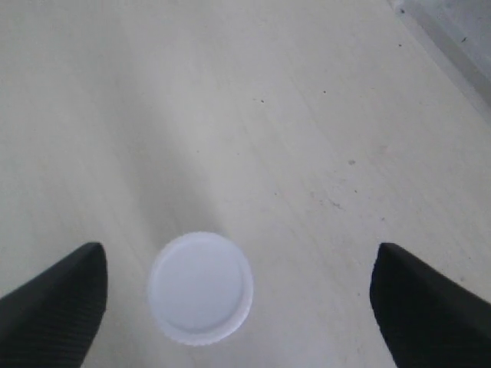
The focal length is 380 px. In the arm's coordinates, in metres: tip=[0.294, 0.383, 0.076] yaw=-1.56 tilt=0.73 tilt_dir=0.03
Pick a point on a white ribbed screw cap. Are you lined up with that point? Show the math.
White ribbed screw cap: at (201, 287)
Where the gripper would land if lowered vertically: (242, 271)
Offset right in the image ≈ -0.014 m
Offset up in the image ≈ -0.006 m
Image right, in the arm's axes = (cos(yaw), sin(yaw)) = (cos(-1.56), sin(-1.56)) = (0.011, -1.000)
Image up, in the arm's axes = (-sin(yaw), cos(yaw)) = (1.000, 0.011)
Move = offset right × image right + offset up × image up = -0.014 × (0.011, -1.000) + (-0.006) × (1.000, 0.011) = (-0.006, 0.014) m
Target = tip + move = (0.294, 0.383) + (-0.006, 0.014) = (0.288, 0.397) m
Length of the move = √((-0.006)² + 0.014²) = 0.015 m
Lined up (within 0.02 m)? 0.015 < 0.02, so yes
